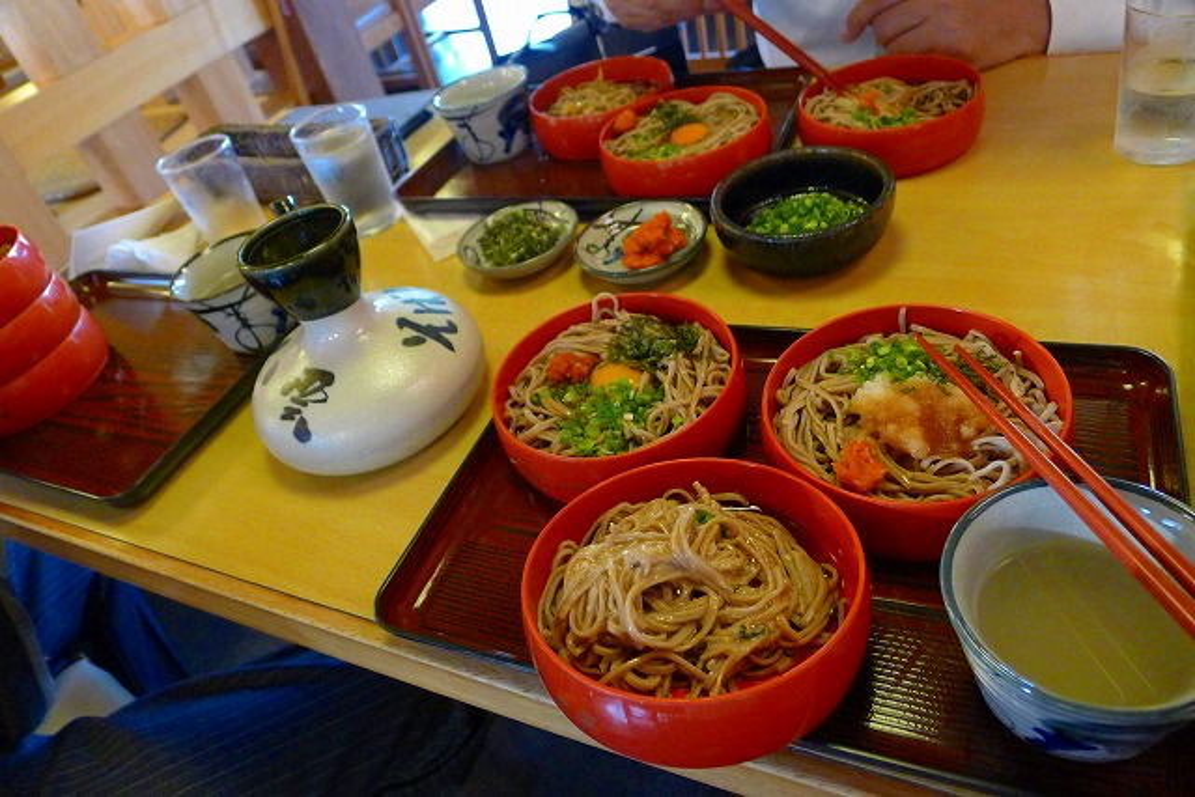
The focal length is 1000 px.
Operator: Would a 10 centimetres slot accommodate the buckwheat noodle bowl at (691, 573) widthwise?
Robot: nope
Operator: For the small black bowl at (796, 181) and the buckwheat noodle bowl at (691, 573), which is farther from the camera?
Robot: small black bowl
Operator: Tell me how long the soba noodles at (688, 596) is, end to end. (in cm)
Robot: 11.3
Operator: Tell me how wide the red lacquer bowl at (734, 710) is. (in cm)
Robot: 11.5
